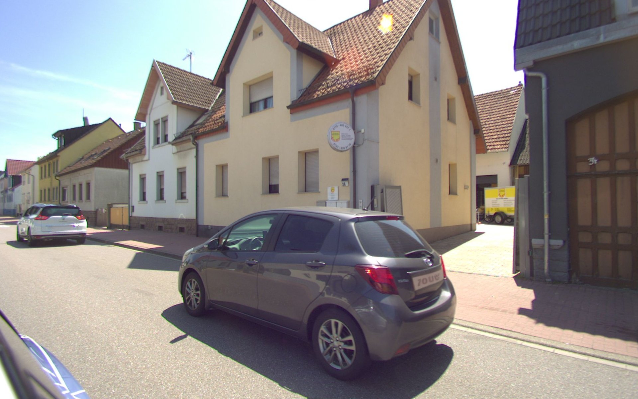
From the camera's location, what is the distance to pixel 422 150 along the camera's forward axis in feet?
38.0

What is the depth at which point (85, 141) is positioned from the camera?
35340 millimetres

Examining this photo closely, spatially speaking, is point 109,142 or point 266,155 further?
point 109,142

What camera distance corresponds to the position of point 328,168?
9.97 meters

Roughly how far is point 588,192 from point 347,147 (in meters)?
5.22

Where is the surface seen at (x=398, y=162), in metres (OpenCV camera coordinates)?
(2.63, -1.10, 10.33)

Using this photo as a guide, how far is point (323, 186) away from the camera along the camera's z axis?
10056mm

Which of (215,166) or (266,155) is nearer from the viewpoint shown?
(266,155)

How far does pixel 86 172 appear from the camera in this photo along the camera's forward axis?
27.2 meters

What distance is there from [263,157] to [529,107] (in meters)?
8.17

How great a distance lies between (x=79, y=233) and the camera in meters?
12.6

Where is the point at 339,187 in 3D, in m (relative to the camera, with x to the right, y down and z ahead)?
(0.74, -0.31, 9.69)

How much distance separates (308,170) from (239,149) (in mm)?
3487

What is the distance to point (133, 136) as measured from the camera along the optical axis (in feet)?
96.1

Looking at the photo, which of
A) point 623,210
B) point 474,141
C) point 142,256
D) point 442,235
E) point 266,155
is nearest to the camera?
point 442,235

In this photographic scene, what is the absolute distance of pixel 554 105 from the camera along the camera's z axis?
6350mm

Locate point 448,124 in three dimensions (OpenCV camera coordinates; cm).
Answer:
(542, -290, 1341)

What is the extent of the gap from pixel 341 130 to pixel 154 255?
6.97 metres

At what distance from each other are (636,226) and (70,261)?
12848 millimetres

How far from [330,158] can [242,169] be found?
4368 mm

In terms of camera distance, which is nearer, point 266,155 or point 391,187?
point 391,187

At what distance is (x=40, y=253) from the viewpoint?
11.3 metres

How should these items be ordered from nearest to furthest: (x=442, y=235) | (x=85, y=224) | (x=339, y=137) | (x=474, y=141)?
1. (x=442, y=235)
2. (x=339, y=137)
3. (x=85, y=224)
4. (x=474, y=141)
